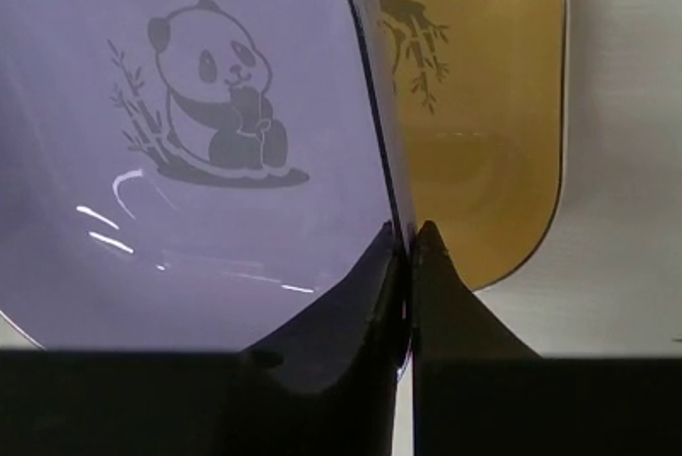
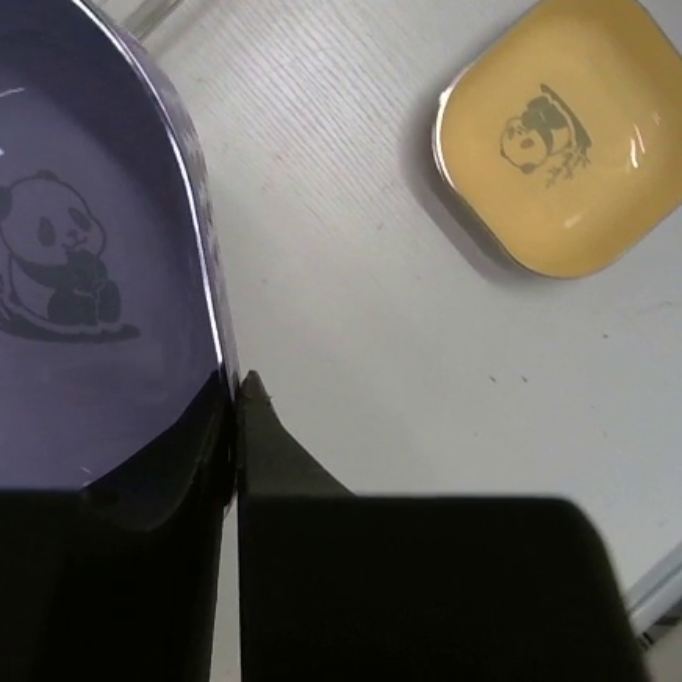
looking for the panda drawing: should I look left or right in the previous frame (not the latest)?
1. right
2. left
2.
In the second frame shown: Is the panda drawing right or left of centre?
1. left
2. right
1.
